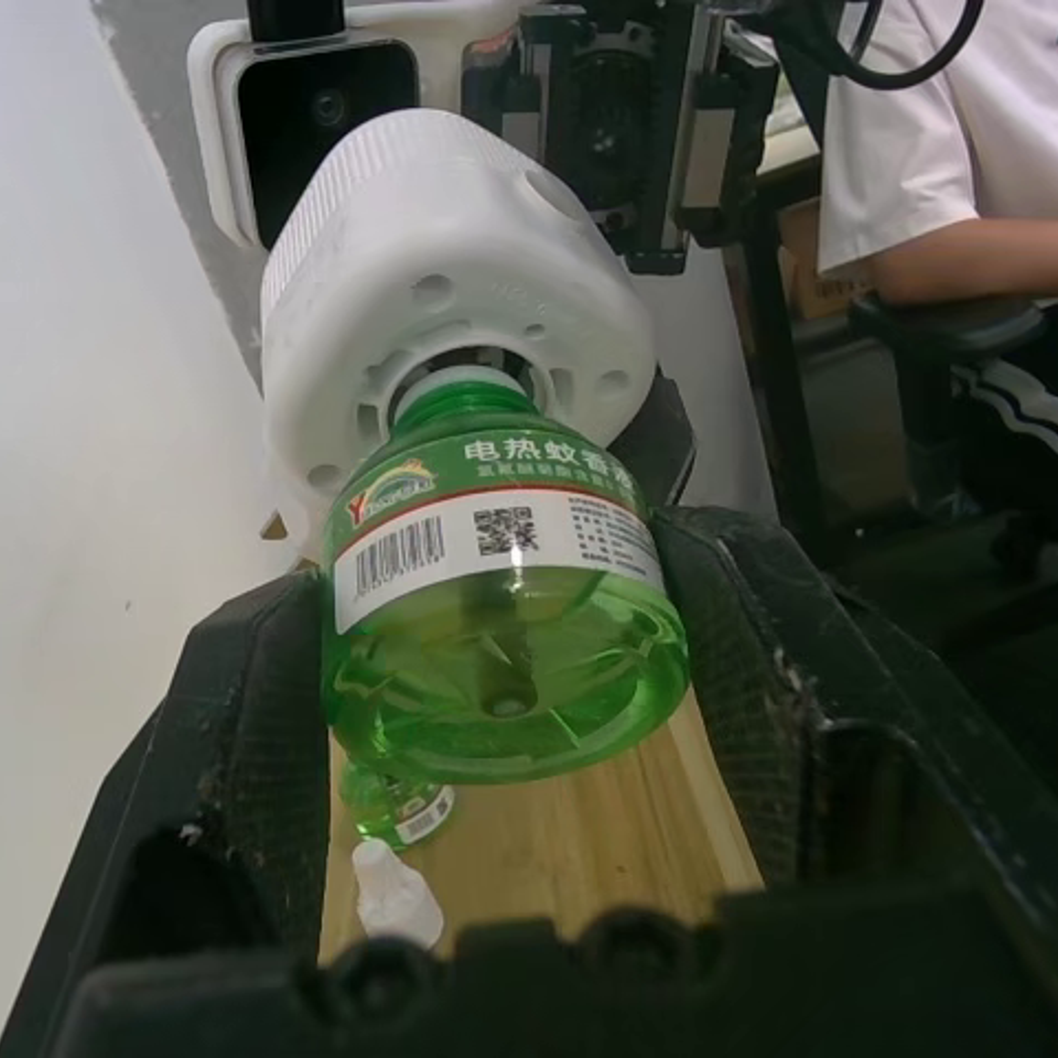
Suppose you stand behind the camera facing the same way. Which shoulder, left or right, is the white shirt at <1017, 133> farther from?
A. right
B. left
B
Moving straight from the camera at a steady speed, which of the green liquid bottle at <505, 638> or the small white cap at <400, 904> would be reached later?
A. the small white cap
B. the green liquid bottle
A
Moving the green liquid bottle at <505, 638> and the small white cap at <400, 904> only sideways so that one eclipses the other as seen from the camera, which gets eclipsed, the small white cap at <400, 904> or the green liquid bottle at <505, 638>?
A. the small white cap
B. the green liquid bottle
A
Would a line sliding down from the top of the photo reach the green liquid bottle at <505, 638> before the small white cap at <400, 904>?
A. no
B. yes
B
